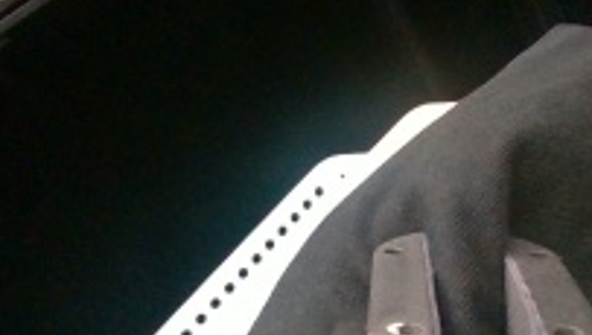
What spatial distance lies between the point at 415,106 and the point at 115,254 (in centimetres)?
72.8

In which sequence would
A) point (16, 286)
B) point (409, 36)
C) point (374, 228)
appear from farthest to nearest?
point (409, 36), point (16, 286), point (374, 228)

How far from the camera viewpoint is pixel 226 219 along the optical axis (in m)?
1.231

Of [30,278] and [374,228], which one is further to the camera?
[30,278]

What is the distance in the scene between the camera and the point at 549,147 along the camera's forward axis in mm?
126

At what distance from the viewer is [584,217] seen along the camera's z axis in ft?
0.382

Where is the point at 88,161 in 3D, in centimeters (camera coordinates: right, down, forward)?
(-33.1, -0.5, 110.7)

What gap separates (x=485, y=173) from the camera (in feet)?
0.400

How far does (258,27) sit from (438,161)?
3.753ft

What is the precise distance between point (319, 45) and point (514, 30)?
57.6 cm

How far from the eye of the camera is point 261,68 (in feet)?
4.134

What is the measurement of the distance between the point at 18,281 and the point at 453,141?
3.448 feet

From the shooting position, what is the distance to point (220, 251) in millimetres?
1226

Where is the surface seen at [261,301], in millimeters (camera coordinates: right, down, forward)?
(-25, 102, 484)

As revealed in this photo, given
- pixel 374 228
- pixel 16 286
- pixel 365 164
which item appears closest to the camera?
pixel 374 228

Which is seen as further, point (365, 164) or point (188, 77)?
point (188, 77)

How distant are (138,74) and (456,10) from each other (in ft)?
2.550

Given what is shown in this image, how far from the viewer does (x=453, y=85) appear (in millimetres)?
1526

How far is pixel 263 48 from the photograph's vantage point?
1260mm

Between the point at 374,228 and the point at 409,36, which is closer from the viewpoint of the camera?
the point at 374,228

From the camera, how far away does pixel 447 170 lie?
13.2 cm

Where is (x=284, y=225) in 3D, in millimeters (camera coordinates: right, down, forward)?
(-7, 46, 501)

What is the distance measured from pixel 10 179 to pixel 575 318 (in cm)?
108.2
